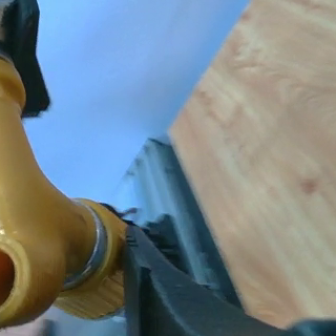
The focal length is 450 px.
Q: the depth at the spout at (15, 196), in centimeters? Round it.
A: About 11 cm
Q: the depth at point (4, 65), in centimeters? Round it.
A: About 14 cm
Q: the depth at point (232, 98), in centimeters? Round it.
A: About 64 cm
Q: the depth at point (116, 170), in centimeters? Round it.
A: About 81 cm
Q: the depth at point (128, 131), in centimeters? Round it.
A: About 77 cm
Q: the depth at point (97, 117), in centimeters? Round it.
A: About 75 cm
